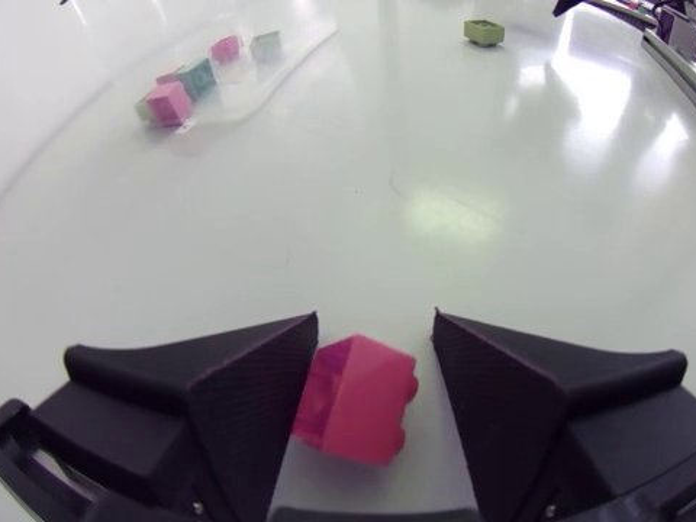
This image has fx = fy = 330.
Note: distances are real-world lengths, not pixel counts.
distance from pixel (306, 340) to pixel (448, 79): 225 mm
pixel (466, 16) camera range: 332 mm
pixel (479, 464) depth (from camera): 66 mm
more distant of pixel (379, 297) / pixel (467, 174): Pixel (467, 174)
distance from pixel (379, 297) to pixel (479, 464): 73 mm
